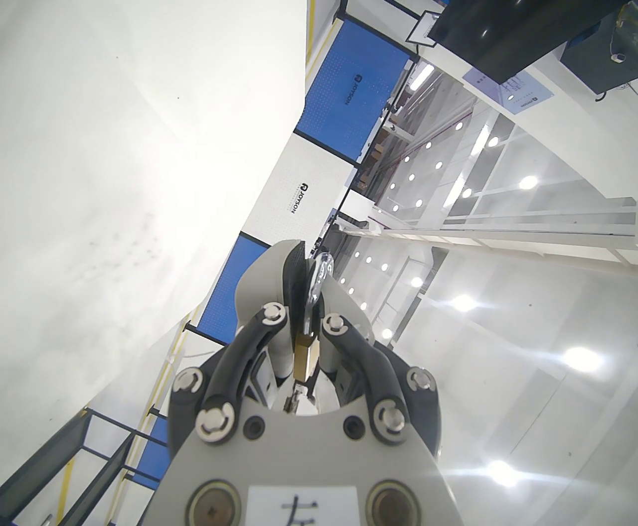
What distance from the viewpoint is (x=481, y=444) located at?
6.08 metres

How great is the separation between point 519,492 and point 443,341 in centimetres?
448.8

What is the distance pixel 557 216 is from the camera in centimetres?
573.5

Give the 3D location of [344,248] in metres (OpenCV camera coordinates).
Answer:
(1.991, -0.871, 13.662)

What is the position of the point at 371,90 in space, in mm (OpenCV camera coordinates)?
(728, -2043, 2738)

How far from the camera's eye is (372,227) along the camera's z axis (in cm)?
1233.9

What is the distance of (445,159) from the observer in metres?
10.38

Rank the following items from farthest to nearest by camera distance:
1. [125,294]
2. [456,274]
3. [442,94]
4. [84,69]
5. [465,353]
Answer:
[442,94], [456,274], [465,353], [125,294], [84,69]

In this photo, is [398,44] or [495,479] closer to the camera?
[398,44]

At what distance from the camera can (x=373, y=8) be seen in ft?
7.66

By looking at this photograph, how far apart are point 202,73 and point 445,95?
15.13 m

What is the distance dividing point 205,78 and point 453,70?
3746 mm

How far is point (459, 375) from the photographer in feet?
24.70

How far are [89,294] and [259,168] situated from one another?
38.6 centimetres

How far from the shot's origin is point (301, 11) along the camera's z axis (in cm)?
27.9

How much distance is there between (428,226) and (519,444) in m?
7.77

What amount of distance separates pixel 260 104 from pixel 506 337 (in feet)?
29.36

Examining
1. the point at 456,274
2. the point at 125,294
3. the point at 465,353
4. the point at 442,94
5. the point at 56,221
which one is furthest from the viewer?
the point at 442,94

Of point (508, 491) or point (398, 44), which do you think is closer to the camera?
point (398, 44)

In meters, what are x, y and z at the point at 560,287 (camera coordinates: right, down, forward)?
(6.441, 0.621, 5.697)

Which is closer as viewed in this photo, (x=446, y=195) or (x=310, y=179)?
(x=310, y=179)

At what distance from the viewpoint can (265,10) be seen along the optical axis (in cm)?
21.4

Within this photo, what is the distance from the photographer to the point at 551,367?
5352mm
